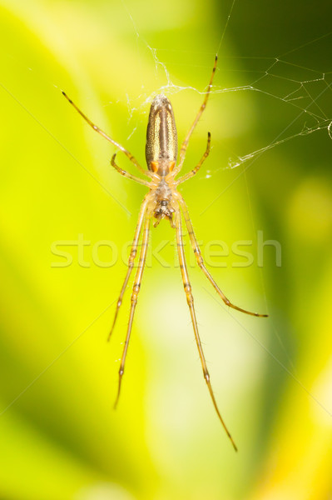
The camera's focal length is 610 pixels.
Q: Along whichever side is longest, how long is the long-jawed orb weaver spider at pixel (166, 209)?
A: 3.4 cm.
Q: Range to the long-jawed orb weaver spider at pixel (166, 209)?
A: 5.9 cm.
